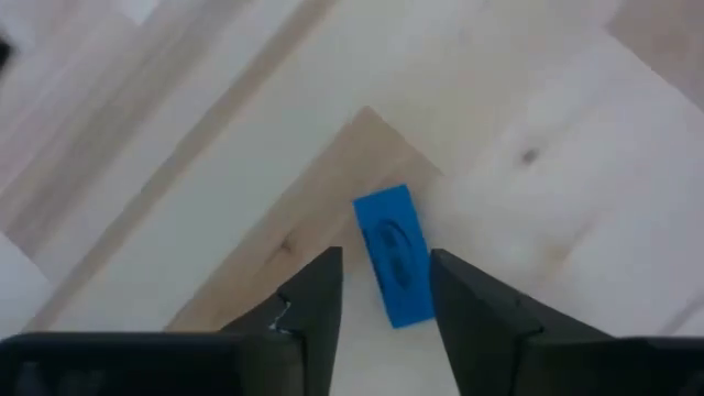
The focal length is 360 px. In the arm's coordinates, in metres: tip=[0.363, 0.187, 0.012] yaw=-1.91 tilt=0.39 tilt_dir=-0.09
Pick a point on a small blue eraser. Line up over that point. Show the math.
Small blue eraser: at (395, 255)
Where the gripper would land: (387, 254)
Error right in the image ≈ 0.003 m
Error up in the image ≈ 0.000 m
Image right, in the arm's axes = (cos(yaw), sin(yaw)) = (cos(-1.91), sin(-1.91)) = (-0.333, -0.943)
Image up, in the arm's axes = (-sin(yaw), cos(yaw)) = (0.943, -0.333)
Move = error right × image right + error up × image up = 0.003 × (-0.333, -0.943) + 0.000 × (0.943, -0.333) = (-0.001, -0.003) m
Target = tip + move = (0.363, 0.187) + (-0.001, -0.003) = (0.362, 0.184) m
Distance to move = √((-0.001)² + (-0.003)²) = 0.003 m
Already lined up (within 0.02 m)? 0.003 < 0.02, so yes
